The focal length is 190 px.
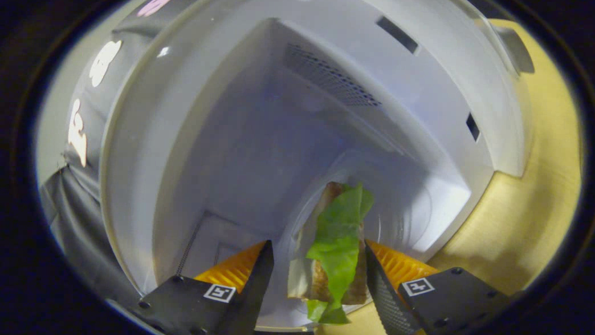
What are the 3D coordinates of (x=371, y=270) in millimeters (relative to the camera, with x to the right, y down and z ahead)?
(47, 78, 96)

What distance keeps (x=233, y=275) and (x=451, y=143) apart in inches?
5.89

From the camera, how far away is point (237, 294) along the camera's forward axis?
0.213 ft

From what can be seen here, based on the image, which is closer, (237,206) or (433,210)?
(433,210)

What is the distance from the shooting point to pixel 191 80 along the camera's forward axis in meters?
0.050

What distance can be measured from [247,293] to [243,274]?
0.019m

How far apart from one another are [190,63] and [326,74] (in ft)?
0.216

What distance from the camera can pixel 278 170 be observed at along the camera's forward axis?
0.893ft

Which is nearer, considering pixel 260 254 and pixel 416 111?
pixel 416 111

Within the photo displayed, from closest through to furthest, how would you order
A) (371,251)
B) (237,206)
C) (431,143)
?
(431,143) → (371,251) → (237,206)

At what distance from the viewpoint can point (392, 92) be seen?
0.204 feet

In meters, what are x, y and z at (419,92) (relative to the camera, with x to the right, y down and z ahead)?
(0.053, -0.038, 0.062)

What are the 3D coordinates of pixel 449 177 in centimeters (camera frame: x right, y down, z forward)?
(11.3, 0.9, 10.3)

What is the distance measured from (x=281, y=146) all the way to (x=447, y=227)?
235 mm

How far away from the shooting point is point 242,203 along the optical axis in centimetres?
26.3

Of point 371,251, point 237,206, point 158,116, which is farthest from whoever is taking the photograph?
point 237,206

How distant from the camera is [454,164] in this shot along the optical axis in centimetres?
8.0

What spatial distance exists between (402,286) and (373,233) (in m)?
0.108

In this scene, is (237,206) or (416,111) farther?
(237,206)

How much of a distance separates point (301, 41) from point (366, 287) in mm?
164

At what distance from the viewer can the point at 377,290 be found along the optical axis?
0.264 feet

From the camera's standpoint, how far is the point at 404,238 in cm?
13.2

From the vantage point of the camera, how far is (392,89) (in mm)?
61
